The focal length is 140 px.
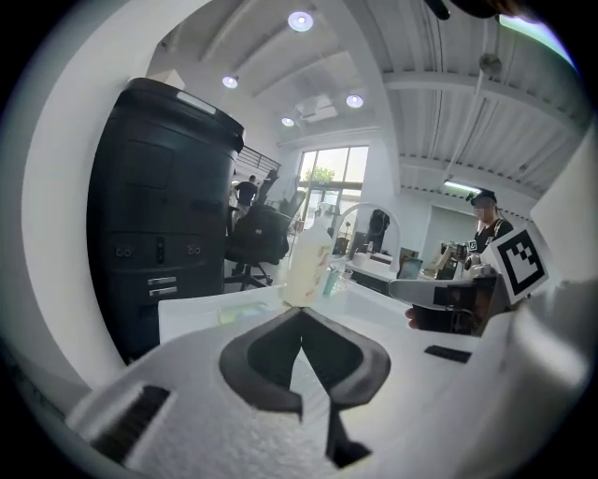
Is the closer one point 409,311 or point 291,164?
point 409,311

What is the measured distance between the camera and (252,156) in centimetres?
517.3

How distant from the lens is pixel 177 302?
22.9cm

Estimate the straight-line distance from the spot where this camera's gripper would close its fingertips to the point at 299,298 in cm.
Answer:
29.2

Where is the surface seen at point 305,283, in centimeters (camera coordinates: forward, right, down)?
(37.2, 1.6, 12.4)

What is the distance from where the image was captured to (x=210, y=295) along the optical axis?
0.521 m

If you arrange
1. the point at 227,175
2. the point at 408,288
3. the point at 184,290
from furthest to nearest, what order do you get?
the point at 227,175 → the point at 184,290 → the point at 408,288

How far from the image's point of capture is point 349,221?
4.704 metres

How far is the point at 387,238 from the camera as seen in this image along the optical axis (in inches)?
146.51

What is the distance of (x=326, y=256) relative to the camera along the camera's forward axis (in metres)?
0.398

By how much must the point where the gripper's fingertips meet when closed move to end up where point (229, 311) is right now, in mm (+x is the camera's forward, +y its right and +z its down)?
(170, -166, 111)

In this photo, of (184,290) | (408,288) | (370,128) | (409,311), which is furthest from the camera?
(370,128)

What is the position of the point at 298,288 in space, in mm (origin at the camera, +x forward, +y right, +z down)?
(374, -2, 138)

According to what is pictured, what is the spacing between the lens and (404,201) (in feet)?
11.880

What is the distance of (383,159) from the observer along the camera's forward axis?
12.752 feet

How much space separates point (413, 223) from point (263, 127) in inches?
259.16

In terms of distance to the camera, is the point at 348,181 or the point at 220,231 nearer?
the point at 220,231

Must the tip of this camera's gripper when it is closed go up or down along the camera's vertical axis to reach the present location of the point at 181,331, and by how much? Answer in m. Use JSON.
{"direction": "down", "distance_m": 0.121}

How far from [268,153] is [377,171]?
451.7cm

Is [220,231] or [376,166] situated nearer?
[220,231]

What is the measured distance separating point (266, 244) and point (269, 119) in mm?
6559

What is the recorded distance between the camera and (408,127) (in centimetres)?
152.0

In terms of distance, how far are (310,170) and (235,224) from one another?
5.478 m

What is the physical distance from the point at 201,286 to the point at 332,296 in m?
0.515

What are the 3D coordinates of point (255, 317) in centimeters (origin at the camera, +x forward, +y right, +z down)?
(28.3, -9.8, 17.7)

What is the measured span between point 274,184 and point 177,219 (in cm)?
104.5

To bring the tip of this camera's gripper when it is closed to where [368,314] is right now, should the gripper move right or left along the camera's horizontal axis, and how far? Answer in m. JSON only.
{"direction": "right", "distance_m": 0.234}
